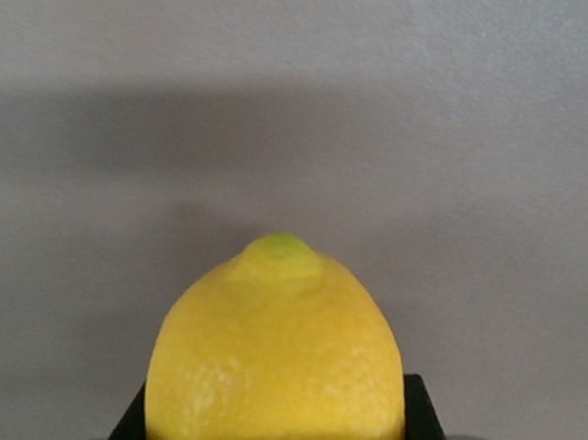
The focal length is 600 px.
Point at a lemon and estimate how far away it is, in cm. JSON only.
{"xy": [277, 405], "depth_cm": 11.3}
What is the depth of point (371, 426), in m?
0.117
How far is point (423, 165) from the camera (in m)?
0.195
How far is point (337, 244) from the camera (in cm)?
20.0
